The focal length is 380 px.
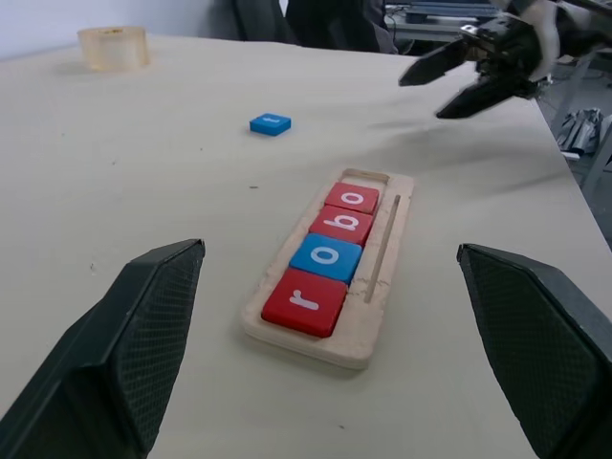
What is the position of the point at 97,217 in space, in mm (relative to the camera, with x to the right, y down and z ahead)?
(-138, -9, 248)

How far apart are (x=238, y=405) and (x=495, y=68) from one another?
12.98 inches

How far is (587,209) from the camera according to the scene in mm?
276

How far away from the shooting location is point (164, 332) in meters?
0.077

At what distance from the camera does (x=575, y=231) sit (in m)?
0.252

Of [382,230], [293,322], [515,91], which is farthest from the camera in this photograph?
[515,91]

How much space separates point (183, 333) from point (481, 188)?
0.898ft

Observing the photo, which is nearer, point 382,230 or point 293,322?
point 293,322

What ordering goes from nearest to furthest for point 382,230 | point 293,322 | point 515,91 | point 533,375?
point 533,375 → point 293,322 → point 382,230 → point 515,91

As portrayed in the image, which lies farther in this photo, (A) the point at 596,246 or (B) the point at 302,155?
(B) the point at 302,155

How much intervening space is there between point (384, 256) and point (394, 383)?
7.5 centimetres

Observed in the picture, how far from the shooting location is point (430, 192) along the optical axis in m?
0.290

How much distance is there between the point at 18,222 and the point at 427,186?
0.952 feet

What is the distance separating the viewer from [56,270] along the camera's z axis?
0.674 ft

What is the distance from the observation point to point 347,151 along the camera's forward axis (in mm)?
345

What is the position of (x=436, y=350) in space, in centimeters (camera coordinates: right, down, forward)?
(5.8, 5.3, 16.7)

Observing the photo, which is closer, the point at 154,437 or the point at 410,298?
the point at 154,437

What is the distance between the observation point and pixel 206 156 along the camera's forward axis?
1.090 ft

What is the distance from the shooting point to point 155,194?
0.274 m

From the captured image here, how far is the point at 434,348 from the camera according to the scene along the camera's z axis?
0.168 meters

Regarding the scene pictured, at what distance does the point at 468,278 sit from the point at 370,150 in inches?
10.40

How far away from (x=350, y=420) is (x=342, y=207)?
0.136 meters

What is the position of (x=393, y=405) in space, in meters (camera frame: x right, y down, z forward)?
(0.034, 0.068, 0.146)
